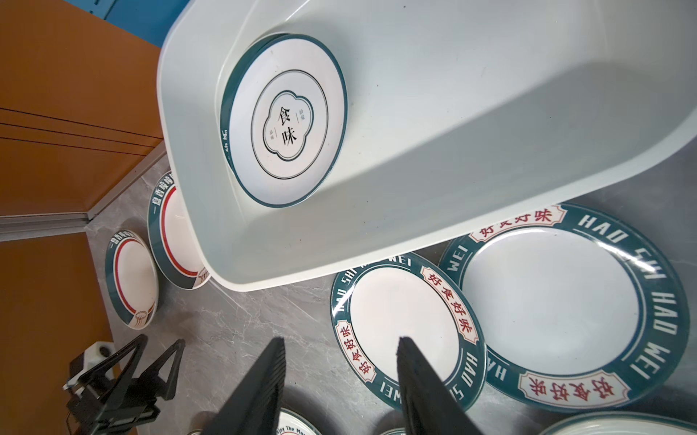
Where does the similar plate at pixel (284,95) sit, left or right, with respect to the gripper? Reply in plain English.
In the photo, the similar plate at pixel (284,95) is found to the left of the gripper.
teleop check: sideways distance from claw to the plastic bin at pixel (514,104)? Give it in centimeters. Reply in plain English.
Measured left/right from the fingertips, the plastic bin at pixel (514,104) sits 16.7 centimeters right.
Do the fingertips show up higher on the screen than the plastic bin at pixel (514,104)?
No.
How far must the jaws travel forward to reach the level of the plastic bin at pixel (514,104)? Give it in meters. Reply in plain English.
The approach depth from the fingertips to the plastic bin at pixel (514,104) is about 0.185 meters.
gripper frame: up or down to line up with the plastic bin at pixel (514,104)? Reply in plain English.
For pointing at the plastic bin at pixel (514,104), the required vertical shift in the gripper's frame is up.
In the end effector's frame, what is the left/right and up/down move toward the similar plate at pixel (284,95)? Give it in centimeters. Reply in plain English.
Aligning the claw with the similar plate at pixel (284,95) in the gripper's own frame takes 6.8 centimeters left and 6.9 centimeters up.
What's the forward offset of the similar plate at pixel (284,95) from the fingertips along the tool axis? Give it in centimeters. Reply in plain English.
Counting only the direction the gripper points, the similar plate at pixel (284,95) is ahead of the jaw tips by 28.7 centimeters.
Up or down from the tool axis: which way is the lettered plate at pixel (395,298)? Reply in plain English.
To aim directly at the lettered plate at pixel (395,298), the end effector must shift, in its own frame, down.
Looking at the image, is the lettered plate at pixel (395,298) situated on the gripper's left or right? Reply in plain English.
To reach the lettered plate at pixel (395,298), the hand has to go right.
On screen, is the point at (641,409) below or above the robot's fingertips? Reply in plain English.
In the image, the point at (641,409) is below the robot's fingertips.
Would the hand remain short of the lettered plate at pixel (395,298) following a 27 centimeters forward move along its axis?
no
